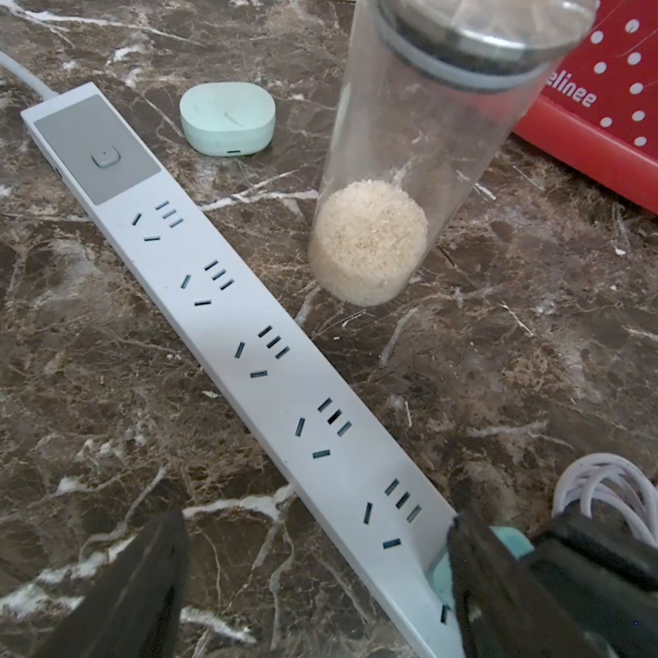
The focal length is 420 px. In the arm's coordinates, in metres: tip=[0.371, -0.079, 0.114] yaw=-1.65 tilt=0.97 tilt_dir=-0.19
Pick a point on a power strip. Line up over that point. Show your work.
Power strip: pixel (362, 486)
Where the gripper would land: (281, 535)
Offset right in the picture ≈ 0.032 m
Offset up in the picture ≈ 0.017 m
Picture right, in the arm's axes = (cos(yaw), sin(yaw)) = (cos(-1.65), sin(-1.65)) = (-0.079, -0.997)
Picture up, in the arm's axes = (-sin(yaw), cos(yaw)) = (0.997, -0.079)
Move = offset right × picture right + offset up × picture up = 0.032 × (-0.079, -0.997) + 0.017 × (0.997, -0.079) = (0.014, -0.033) m
Goal = tip + move = (0.371, -0.079) + (0.014, -0.033) = (0.385, -0.112) m
Distance to move = √(0.014² + (-0.033)²) = 0.036 m
Lined up already (within 0.02 m)? 0.036 ≥ 0.02, so no
